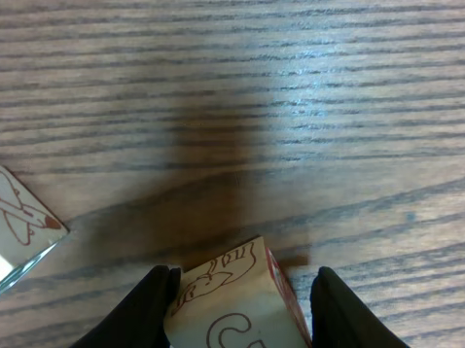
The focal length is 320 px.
To open up the sideways distance to the reddish drawing at (x=25, y=218), should the arm shift right or left as seen by the wrist camera?
Right.
Suppose the cube at (x=235, y=310) is dragged straight away from the reddish drawing at (x=25, y=218). Which way does it move in the camera's view, right or left?
Right.
